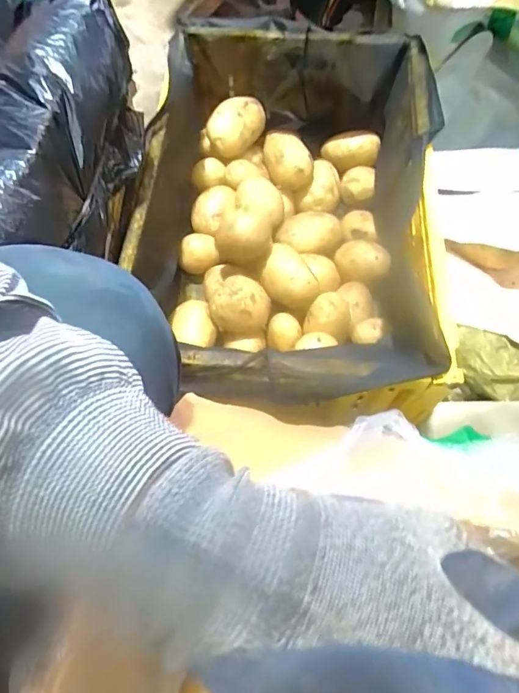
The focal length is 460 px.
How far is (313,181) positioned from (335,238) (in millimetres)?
105

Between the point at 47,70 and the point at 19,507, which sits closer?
the point at 19,507

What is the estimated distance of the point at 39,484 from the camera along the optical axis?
139 mm

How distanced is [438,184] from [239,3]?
0.641 meters

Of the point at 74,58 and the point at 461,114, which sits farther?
the point at 461,114

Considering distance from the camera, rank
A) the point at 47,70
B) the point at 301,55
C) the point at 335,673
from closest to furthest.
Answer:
1. the point at 335,673
2. the point at 47,70
3. the point at 301,55

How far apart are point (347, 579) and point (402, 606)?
14 mm

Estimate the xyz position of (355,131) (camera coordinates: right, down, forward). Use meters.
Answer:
(0.177, -0.394, 0.841)

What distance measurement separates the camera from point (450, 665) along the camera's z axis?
0.103m

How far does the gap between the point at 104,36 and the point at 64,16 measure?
4.1cm

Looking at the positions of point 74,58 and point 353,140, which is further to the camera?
point 353,140

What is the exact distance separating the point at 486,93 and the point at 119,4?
2.956 feet

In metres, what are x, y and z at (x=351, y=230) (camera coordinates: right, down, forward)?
(0.158, -0.200, 0.788)

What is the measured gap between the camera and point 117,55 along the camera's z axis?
19.32 inches

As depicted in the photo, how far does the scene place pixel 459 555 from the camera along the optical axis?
13.6cm

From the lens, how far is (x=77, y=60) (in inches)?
18.31

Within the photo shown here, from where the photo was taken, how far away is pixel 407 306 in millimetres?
600

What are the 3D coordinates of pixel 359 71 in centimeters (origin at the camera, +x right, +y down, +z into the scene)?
(16.7, -46.1, 76.7)

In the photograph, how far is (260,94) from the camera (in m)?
0.826

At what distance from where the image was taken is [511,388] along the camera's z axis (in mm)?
598

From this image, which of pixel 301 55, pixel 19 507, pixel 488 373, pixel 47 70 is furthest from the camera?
pixel 301 55

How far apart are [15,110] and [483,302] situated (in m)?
0.664

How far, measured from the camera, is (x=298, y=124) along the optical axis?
2.745 feet
